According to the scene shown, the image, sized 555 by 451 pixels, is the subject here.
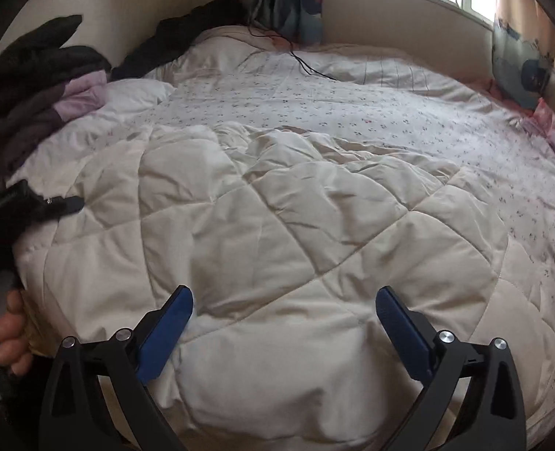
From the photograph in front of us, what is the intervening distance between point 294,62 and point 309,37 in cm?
29.7

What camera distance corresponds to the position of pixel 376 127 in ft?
1.16

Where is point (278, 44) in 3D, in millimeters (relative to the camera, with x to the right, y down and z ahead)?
(-2, -717, 690)

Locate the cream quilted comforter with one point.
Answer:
(283, 224)

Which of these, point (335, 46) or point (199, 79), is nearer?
point (199, 79)

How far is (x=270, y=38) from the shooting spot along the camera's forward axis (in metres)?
0.69

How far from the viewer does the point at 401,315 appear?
81 mm

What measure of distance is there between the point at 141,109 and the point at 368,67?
0.67 meters

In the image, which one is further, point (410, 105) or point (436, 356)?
point (410, 105)

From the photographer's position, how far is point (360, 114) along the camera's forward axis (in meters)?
0.39

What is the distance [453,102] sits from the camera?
0.48m

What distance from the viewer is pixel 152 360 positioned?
0.209ft

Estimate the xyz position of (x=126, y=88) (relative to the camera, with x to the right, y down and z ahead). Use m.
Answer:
(-0.400, -0.361, 0.416)

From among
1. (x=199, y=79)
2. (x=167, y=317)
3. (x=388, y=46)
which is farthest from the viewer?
(x=388, y=46)

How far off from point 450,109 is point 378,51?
1.394 feet

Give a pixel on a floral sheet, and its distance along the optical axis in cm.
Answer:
[356,109], 40.9 cm

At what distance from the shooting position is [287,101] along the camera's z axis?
0.46 m

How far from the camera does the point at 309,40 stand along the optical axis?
0.72m

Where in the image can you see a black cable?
(302, 62)

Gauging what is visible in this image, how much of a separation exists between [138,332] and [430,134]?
49.6 centimetres
